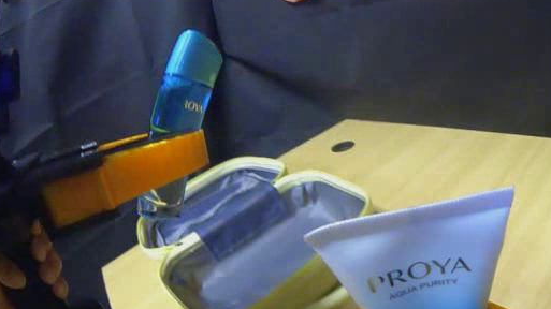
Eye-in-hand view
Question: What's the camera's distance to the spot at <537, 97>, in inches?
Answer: 15.7 inches

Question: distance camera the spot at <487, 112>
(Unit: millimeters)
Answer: 496 millimeters

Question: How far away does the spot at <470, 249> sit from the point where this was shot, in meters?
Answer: 0.088 meters

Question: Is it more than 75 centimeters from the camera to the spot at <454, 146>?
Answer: No

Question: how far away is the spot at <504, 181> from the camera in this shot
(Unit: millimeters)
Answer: 392 millimeters

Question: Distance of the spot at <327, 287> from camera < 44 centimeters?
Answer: Yes

